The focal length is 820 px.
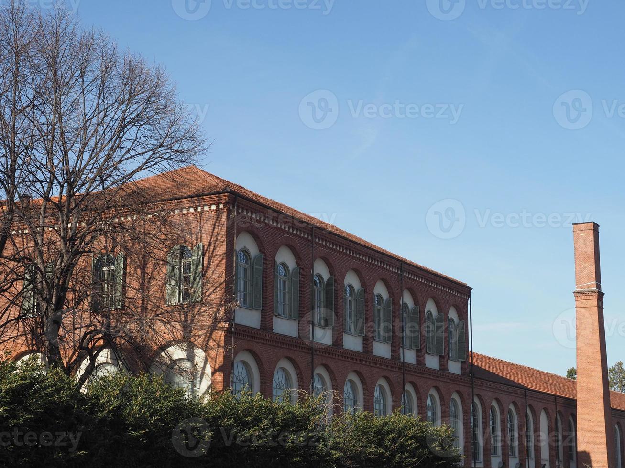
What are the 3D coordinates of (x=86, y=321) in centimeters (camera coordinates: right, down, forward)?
(-675, 261, 2444)

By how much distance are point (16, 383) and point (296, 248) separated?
45.7ft

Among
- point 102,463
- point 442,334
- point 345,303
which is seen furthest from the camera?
point 442,334

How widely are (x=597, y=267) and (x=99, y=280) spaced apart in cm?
3348

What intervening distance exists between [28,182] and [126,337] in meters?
4.92

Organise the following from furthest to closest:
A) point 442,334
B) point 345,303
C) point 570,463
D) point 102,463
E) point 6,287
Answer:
point 570,463 > point 442,334 > point 345,303 > point 6,287 > point 102,463

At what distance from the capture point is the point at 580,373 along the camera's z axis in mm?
45938

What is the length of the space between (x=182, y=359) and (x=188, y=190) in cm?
527

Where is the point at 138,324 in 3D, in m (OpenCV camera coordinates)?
(-4.48, 2.33, 21.08)

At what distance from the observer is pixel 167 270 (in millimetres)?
24391

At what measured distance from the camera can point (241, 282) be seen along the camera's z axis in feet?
81.3

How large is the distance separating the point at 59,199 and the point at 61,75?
11.1 feet

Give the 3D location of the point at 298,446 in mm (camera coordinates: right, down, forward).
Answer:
(-370, 5496, 21109)

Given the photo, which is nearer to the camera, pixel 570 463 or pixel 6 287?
pixel 6 287

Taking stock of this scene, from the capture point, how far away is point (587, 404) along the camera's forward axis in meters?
45.6

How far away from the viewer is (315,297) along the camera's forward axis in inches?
1125

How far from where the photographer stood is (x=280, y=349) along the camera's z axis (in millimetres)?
25750

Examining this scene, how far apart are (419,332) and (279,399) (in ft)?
40.8

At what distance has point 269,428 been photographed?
2034 cm

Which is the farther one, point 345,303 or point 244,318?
point 345,303

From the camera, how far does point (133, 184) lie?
26.8 metres

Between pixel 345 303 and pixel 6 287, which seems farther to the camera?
pixel 345 303

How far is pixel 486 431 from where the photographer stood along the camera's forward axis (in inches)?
1567
